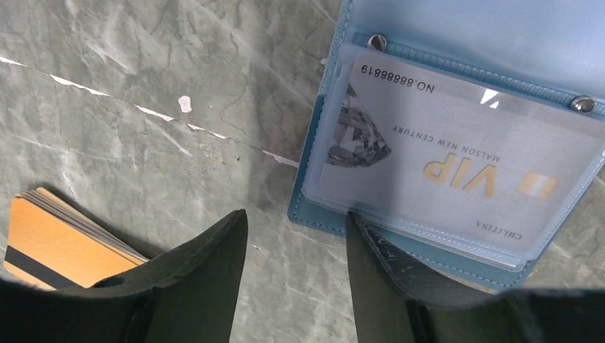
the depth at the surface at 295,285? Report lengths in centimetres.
Roughly 17.5 centimetres from the viewpoint.
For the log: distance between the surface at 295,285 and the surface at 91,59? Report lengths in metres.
Somewhere around 0.136 metres.
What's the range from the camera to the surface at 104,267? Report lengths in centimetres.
The depth is 18.0 centimetres.
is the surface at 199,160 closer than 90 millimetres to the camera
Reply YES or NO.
NO.
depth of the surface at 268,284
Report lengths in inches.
Approximately 7.0 inches.
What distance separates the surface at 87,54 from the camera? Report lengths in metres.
About 0.147 metres from the camera.
